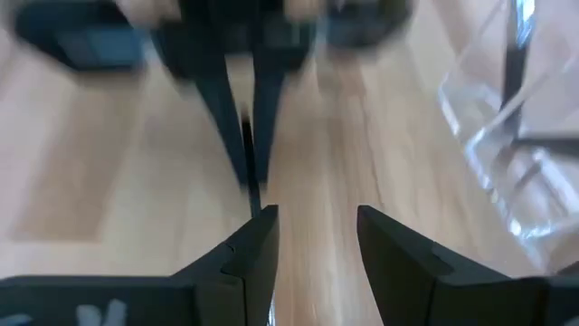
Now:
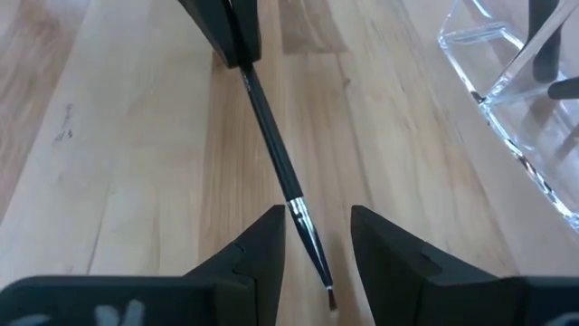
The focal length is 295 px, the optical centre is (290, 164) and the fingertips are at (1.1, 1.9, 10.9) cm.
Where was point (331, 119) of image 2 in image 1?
[355, 145]
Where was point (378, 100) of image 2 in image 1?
[391, 137]
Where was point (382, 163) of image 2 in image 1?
[392, 185]
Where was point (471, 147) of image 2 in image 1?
[456, 178]
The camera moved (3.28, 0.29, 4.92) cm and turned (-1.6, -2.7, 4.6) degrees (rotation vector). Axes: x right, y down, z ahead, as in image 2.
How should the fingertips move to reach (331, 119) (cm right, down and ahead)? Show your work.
In image 1: (355, 145)
Lens distortion: small
Corrected for the turn = (355, 145) rotated by (1.6, 2.7, -4.6) degrees = (368, 131)
Parallax in x = 368 - 331 = 37 px
Pixels from centre = 368 - 290 = 78 px
Depth = (focal length * move right - pixels from centre * move ahead) / parallax = (295 * 3.28 - 78 * 4.92) / 37 = (967.6 - 383.76) / 37 = 583.84 / 37 = 15.8 cm
Right of the camera = (x - centre x) * depth / focal length = (331 - 290) * 15.8 / 295 = 2.2 cm
Down from the camera = (y - centre y) * depth / focal length = (119 - 164) * 15.8 / 295 = -2.4 cm
Offset = (right, down, depth) - fingertips = (2.2, -2.4, 15.8) - (1.1, 1.9, 10.9) = (1.1, -4.3, 4.9) cm
Between the fingers? no
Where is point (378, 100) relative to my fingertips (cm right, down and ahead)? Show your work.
In image 1: (391, 137)
Lens distortion: small
Corrected for the turn = (391, 137) rotated by (1.6, 2.7, -4.6) degrees = (404, 119)
Parallax in x = 404 - 378 = 26 px
Pixels from centre = 404 - 290 = 114 px
Depth = (focal length * move right - pixels from centre * move ahead) / parallax = (295 * 3.28 - 114 * 4.92) / 26 = (967.6 - 560.88) / 26 = 406.72 / 26 = 15.6 cm
Right of the camera = (x - centre x) * depth / focal length = (378 - 290) * 15.6 / 295 = 4.7 cm
Down from the camera = (y - centre y) * depth / focal length = (100 - 164) * 15.6 / 295 = -3.4 cm
Offset = (right, down, depth) - fingertips = (4.7, -3.4, 15.6) - (1.1, 1.9, 10.9) = (3.6, -5.3, 4.7) cm
Between the fingers? no
